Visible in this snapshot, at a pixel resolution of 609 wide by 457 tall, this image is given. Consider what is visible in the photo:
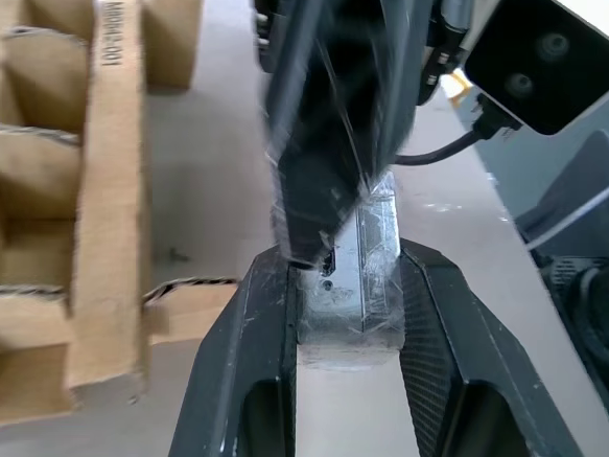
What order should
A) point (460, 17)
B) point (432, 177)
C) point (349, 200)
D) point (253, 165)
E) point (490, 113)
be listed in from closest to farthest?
point (349, 200) → point (460, 17) → point (490, 113) → point (253, 165) → point (432, 177)

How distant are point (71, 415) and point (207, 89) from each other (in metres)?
0.160

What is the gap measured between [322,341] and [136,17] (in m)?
0.155

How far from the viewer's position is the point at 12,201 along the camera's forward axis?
130 mm

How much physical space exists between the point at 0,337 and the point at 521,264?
0.217 metres

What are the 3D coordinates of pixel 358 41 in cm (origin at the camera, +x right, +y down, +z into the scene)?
(0.9, -2.9, 6.4)

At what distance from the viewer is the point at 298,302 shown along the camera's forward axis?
81 millimetres

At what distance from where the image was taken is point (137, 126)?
13.8 centimetres

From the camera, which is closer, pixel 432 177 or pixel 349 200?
pixel 349 200

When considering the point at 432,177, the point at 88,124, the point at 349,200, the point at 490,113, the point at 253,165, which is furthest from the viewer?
the point at 432,177

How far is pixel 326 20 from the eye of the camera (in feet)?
0.203

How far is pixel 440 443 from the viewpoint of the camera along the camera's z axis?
0.063m

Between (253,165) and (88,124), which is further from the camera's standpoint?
(253,165)

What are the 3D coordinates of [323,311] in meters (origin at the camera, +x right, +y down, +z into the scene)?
(0.004, 0.016, 0.081)

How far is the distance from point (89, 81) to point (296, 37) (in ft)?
0.398

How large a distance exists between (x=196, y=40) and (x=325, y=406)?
0.546 feet

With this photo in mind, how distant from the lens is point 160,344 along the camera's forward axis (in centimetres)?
13.0

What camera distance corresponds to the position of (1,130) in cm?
11.0

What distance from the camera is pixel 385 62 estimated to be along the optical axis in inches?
2.47

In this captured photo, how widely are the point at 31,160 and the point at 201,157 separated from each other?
0.253 ft

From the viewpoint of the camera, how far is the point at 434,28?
0.105 metres

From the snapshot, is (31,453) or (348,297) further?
(31,453)

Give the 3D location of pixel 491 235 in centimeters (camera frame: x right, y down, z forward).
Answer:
(9.8, 0.4, 21.5)
